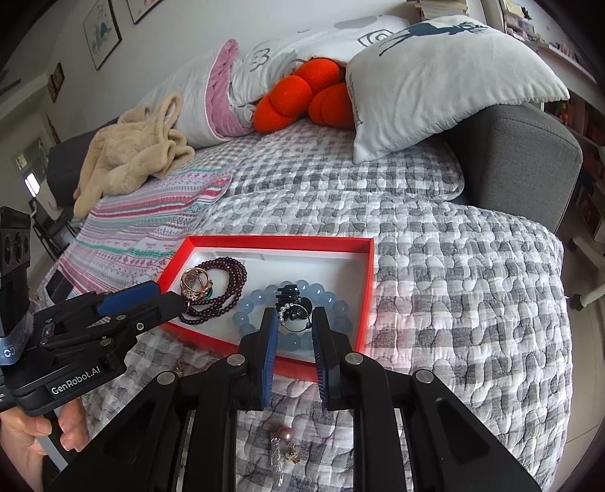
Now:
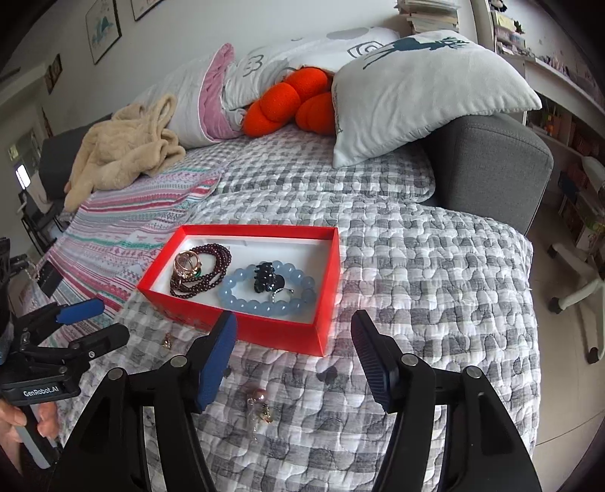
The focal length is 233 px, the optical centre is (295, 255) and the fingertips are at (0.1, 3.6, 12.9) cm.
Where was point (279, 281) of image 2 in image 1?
[305, 305]
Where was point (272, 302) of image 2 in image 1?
[299, 334]
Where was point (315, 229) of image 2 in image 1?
[347, 241]
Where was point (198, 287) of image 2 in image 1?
[209, 312]
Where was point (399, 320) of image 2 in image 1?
[440, 343]
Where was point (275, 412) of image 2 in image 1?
[303, 451]
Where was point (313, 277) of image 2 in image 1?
[346, 301]
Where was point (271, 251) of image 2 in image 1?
[294, 267]
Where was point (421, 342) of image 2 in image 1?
[463, 367]
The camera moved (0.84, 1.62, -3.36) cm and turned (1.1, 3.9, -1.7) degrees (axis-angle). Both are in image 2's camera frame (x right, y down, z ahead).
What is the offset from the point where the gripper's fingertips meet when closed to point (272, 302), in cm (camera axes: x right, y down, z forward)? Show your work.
In image 1: (299, 334)
Lens distortion: small
With the camera's turn undone = (299, 334) rotated by (-1.1, -3.9, 1.7) degrees = (281, 339)
Shift in y = 339 - 302 = 37 px
Pixels from centre = 339 - 255 = 84 px
Depth = (focal length · move down - pixels from centre · move ahead) / shift = (233 · 1.62 - 84 · (-3.36)) / 37 = (377.46 - (-282.24)) / 37 = 659.7 / 37 = 17.8 cm
Right of the camera = (x - centre x) · depth / focal length = (272 - 295) · 17.8 / 233 = -1.8 cm
Down from the camera = (y - centre y) · depth / focal length = (302 - 255) · 17.8 / 233 = 3.6 cm
Offset = (right, down, depth) - fingertips = (-1.8, 3.6, 17.8) - (0.1, 3.6, 12.9) = (-1.9, 0.0, 4.9) cm
Between the fingers? no
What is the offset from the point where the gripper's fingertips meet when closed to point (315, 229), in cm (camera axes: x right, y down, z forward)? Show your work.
In image 1: (347, 241)
Lens distortion: small
With the camera's turn undone = (347, 241) rotated by (-1.1, -3.9, 1.7) degrees = (331, 247)
Shift in y = 247 - 229 = 18 px
Pixels from centre = 247 - 255 = -8 px
Depth = (focal length · move down - pixels from centre · move ahead) / shift = (233 · 1.62 - (-8) · (-3.36)) / 18 = (377.46 - 26.88) / 18 = 350.58 / 18 = 19.5 cm
Right of the camera = (x - centre x) · depth / focal length = (315 - 295) · 19.5 / 233 = 1.7 cm
Down from the camera = (y - centre y) · depth / focal length = (229 - 255) · 19.5 / 233 = -2.2 cm
Offset = (right, down, depth) - fingertips = (1.7, -2.2, 19.5) - (0.1, 3.6, 12.9) = (1.6, -5.8, 6.6) cm
Between the fingers? no
